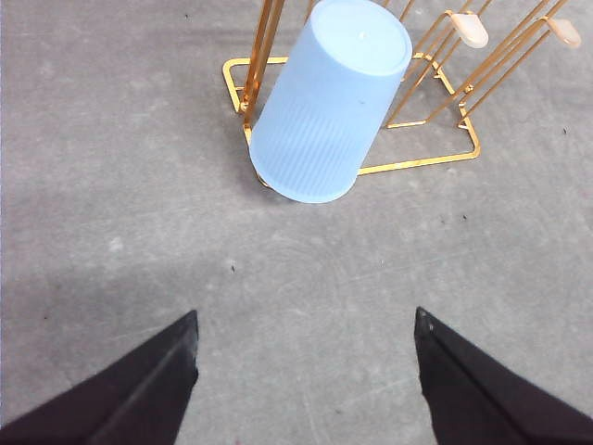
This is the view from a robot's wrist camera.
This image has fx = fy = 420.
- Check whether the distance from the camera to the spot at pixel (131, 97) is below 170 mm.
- No
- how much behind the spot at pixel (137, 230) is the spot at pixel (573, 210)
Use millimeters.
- 131 mm
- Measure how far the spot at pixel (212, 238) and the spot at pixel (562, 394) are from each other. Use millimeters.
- 304 mm
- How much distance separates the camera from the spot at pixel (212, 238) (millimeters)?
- 309 mm
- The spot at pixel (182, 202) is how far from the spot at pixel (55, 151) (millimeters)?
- 95 mm
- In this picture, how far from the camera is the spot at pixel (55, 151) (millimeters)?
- 302 mm
